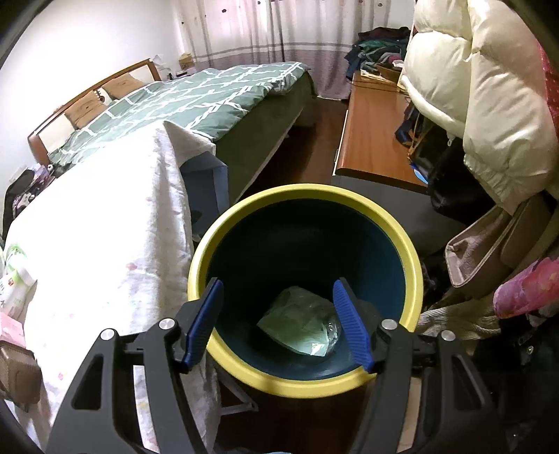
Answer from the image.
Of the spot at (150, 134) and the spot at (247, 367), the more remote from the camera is the spot at (150, 134).
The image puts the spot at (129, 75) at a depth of 166.8 cm.
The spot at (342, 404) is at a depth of 57.0 cm.
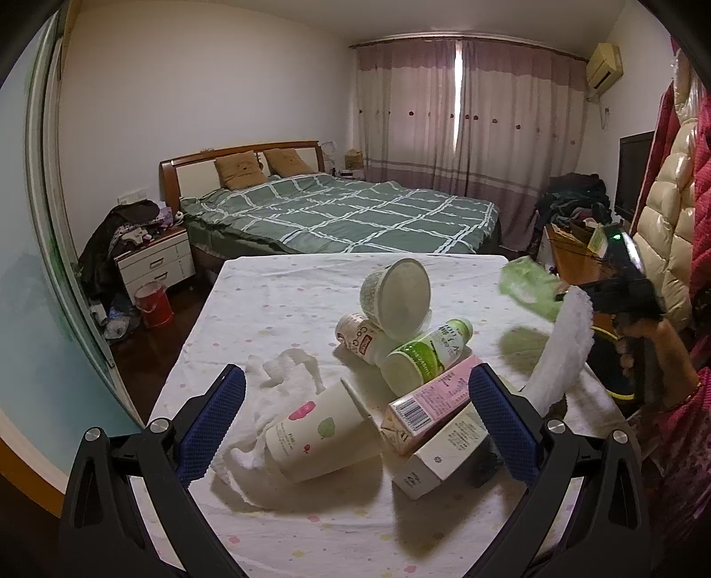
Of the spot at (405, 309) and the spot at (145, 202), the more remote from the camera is the spot at (145, 202).
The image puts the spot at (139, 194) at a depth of 158.1 cm.
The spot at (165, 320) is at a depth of 151.9 cm.
